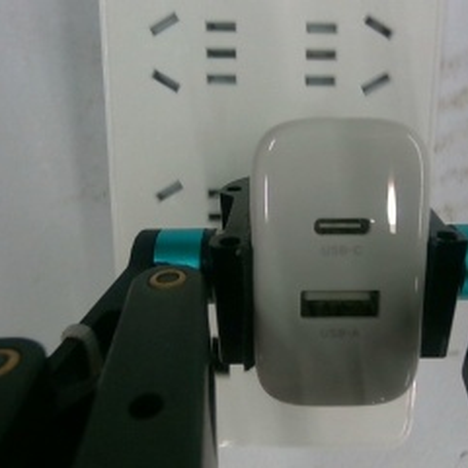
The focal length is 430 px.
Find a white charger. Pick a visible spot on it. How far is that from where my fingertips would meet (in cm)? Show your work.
Where the fingertips would meet: at (319, 258), depth ≈ 11.2 cm
White charger: at (340, 209), depth ≈ 8.3 cm
Forward = object depth - fingertip depth = 8.3 - 11.2 = -2.9 cm
Right of the fingertips ≈ 0.2 cm
Down from the fingertips ≈ -1.1 cm
Straight-line distance = sqrt(forward^2 + right^2 + down^2) = sqrt((-2.9)^2 + 0.2^2 + (-1.1)^2) = 3.1 cm
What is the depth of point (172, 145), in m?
0.111
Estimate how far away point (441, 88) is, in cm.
13.6
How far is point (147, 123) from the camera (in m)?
0.110
